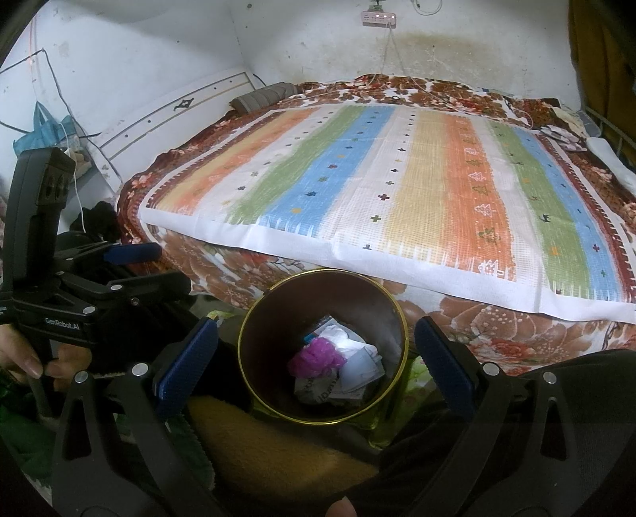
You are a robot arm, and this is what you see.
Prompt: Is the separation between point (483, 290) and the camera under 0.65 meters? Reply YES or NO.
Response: YES

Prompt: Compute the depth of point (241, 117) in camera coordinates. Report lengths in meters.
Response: ~1.123 meters

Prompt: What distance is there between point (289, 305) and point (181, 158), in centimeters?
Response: ~78.5 centimeters

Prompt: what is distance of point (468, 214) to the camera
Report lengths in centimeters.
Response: ~36.1 centimeters

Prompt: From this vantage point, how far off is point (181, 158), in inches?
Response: ~32.6 inches

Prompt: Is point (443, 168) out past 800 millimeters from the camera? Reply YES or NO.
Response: NO

